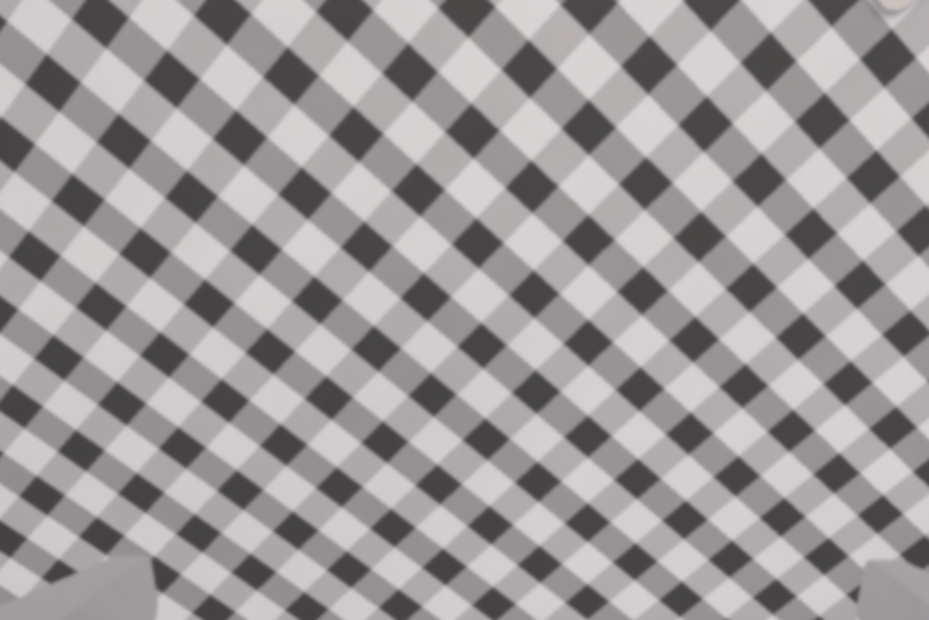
Q1. how far ahead along the gripper direction is the point at (80,209)
Options: 56 millimetres | 98 millimetres
A1. 56 millimetres

Q2. Camera distance of the point at (594,468)?
Options: 162 millimetres | 772 millimetres | 354 millimetres | 1683 millimetres
A2. 162 millimetres

Q3. Could you tell me how far to the left or right the point at (594,468) is from the fingers? I need it in millimeters. Roughly is fine.
A3. 17 millimetres right

Q4. how far ahead along the gripper direction is the point at (656,432)
Options: 29 millimetres | 56 millimetres
A4. 56 millimetres

Q5. How should I move — left/right, up/down — so the gripper aims at the point at (80,209)?
Options: 76 millimetres left and 35 millimetres up | 76 millimetres left and 35 millimetres down | 76 millimetres right and 35 millimetres down | 76 millimetres right and 35 millimetres up
A5. 76 millimetres left and 35 millimetres up

